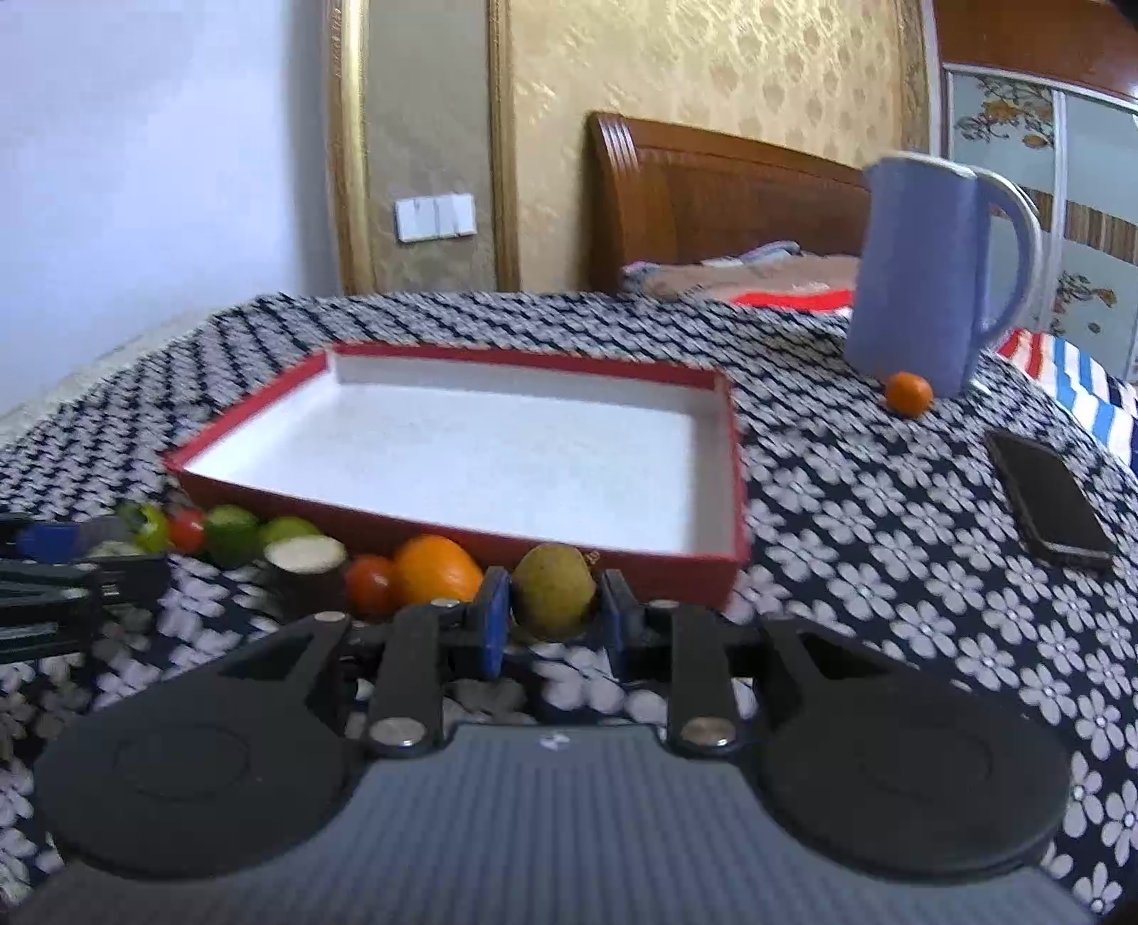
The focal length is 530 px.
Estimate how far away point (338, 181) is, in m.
0.909
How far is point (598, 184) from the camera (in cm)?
124.4
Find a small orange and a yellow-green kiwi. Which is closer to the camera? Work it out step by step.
Small orange: at (907, 393), depth ~ 36.9 cm
Yellow-green kiwi: at (553, 590), depth ~ 12.8 cm
Comparison: 12.8 < 36.9
Closer: yellow-green kiwi
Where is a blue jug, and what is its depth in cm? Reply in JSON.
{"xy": [932, 274], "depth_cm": 38.3}
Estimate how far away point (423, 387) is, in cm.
41.2
